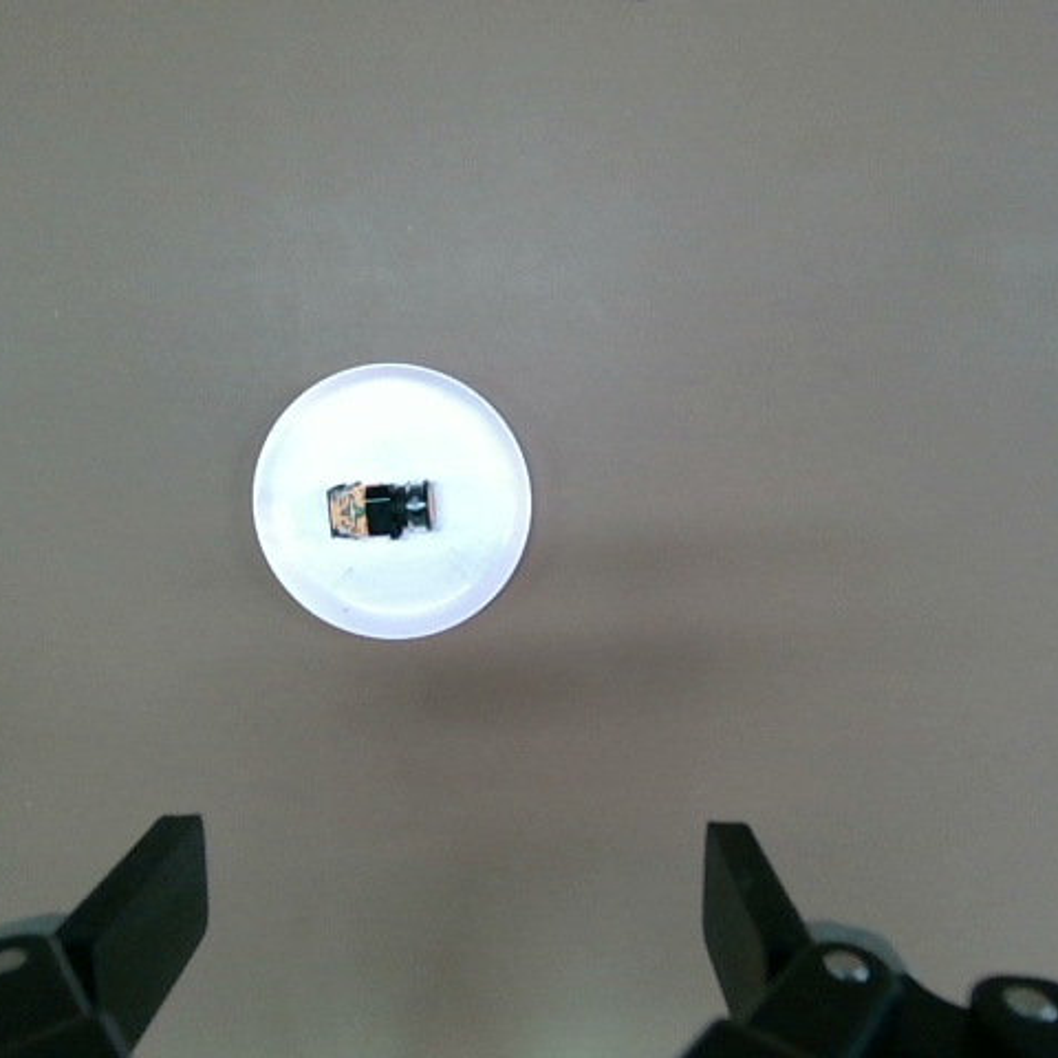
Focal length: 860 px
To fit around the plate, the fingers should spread 0.185 m.
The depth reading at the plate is 0.579 m.
